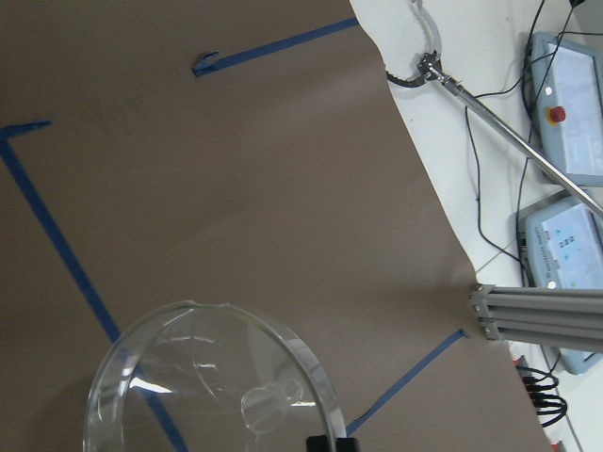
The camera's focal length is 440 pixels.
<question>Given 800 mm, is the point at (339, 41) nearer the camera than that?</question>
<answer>Yes.</answer>
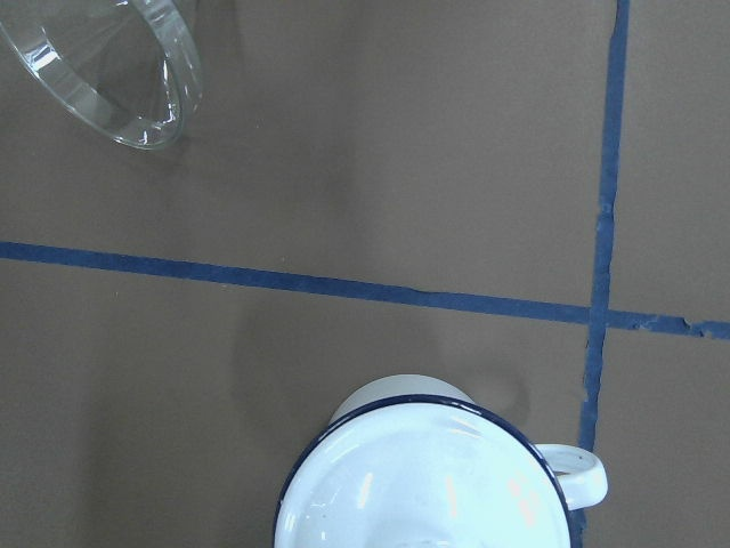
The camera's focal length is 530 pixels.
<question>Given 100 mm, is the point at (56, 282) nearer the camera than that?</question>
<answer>No.</answer>
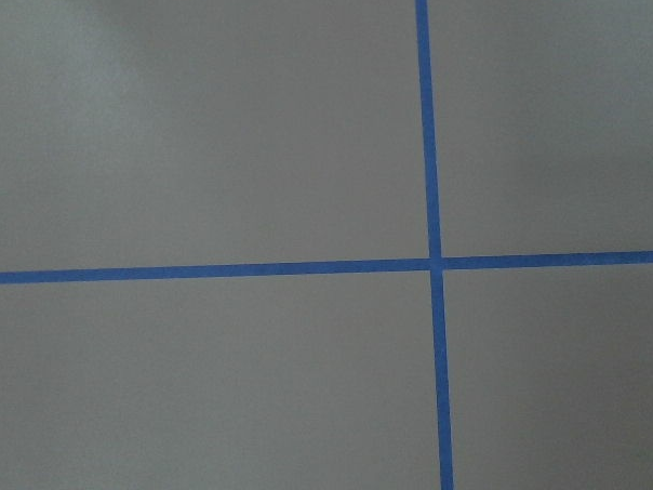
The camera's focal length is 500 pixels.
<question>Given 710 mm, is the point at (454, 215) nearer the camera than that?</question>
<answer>Yes.</answer>
